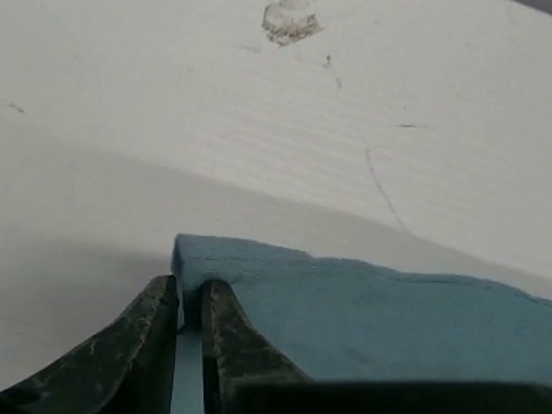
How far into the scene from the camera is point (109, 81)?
0.759ft

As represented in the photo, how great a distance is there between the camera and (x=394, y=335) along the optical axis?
237 millimetres

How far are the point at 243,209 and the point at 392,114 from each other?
0.268 ft

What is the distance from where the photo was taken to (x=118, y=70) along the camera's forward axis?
0.765 ft

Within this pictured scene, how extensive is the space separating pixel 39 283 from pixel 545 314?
0.21 meters

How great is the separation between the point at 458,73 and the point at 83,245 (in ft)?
0.61

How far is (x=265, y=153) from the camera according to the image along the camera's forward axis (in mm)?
244

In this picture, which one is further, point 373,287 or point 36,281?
point 373,287

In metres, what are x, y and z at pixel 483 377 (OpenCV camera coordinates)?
(0.085, 0.070, 0.248)

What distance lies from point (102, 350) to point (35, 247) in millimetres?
130

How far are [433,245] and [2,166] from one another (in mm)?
177

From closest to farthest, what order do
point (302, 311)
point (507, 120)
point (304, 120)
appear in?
point (302, 311) < point (304, 120) < point (507, 120)

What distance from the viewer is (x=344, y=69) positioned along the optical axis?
0.26m

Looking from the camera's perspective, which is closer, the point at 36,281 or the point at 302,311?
the point at 36,281

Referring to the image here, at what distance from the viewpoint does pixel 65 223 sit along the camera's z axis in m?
0.21

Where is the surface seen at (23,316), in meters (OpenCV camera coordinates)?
(-0.091, 0.039, 0.202)

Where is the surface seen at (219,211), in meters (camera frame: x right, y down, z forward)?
(-0.023, 0.002, 0.232)

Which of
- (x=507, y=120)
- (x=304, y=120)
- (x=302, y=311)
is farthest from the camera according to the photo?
(x=507, y=120)

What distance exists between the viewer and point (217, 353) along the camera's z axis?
0.308ft

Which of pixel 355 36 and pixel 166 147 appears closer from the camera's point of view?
pixel 166 147

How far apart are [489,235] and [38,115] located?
196 millimetres

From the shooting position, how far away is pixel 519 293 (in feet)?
0.85

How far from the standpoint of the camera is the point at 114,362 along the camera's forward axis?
8.9 cm
